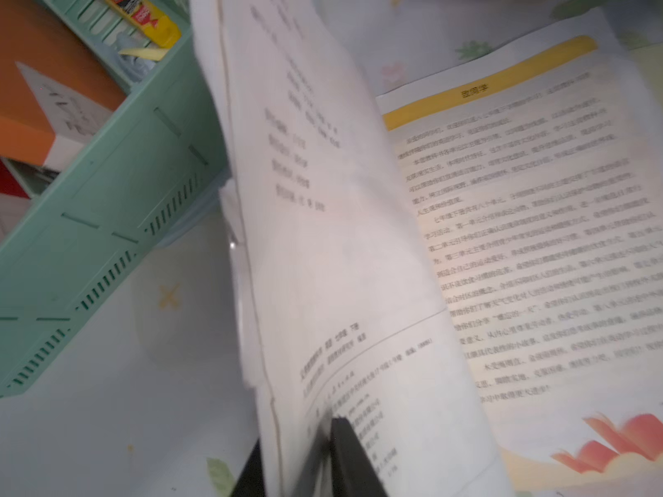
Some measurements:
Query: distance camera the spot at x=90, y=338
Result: ~217 mm
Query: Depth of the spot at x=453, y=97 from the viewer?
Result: ~223 mm
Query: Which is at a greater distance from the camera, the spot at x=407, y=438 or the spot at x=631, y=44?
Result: the spot at x=631, y=44
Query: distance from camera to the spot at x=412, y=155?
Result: ~217 mm
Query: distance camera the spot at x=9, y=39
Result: ~168 mm
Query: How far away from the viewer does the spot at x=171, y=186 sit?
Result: ~197 mm
